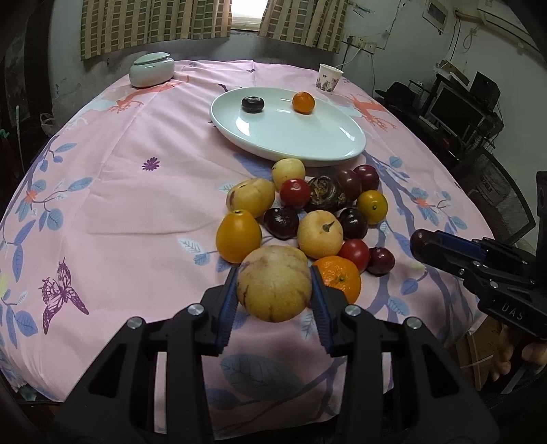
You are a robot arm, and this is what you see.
Suppose the paper cup and the dark purple fruit at column 282, row 222 traded containers that were each made to measure. Which would end up not fitting, the paper cup or the dark purple fruit at column 282, row 222?
Options: the paper cup | the dark purple fruit
the paper cup
Suppose the robot's fingers can barely span the dark purple fruit at column 282, row 222. Would they span the paper cup?
Options: no | yes
no
Suppose a depth sensor read the orange fruit at column 338, row 272 as exactly as far away as the paper cup, and the reading for the paper cup was accurate. Was the reading for the orange fruit at column 338, row 272 too low or too high?
Options: too high | too low
too high
